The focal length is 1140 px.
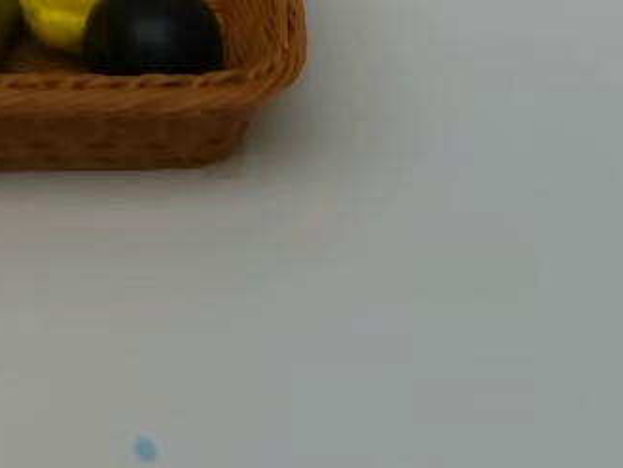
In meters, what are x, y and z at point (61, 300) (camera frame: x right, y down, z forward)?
(-0.107, 0.029, 0.502)

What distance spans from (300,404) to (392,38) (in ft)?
0.86

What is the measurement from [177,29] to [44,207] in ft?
0.34

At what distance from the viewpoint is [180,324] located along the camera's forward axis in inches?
19.43

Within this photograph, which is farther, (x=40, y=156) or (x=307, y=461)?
(x=40, y=156)

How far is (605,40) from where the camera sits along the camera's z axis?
65.3 centimetres

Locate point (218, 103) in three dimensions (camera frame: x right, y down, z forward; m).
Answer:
(-0.039, -0.056, 0.499)

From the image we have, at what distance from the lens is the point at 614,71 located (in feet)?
2.07

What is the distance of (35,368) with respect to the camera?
0.48m

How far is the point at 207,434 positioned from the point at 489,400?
0.381 ft

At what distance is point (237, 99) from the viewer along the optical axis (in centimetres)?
50.1

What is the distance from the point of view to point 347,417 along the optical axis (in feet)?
1.51

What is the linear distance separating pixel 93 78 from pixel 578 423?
0.25 meters

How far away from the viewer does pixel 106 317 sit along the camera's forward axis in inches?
19.51

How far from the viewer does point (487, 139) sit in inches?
23.14

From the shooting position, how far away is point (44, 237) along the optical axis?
0.53 m

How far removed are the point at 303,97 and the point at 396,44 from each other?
72 millimetres

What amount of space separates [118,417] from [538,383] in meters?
0.17

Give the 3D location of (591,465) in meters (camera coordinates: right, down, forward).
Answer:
(0.111, 0.092, 0.443)

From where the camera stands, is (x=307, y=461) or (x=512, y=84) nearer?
(x=307, y=461)

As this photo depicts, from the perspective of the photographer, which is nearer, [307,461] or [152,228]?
[307,461]
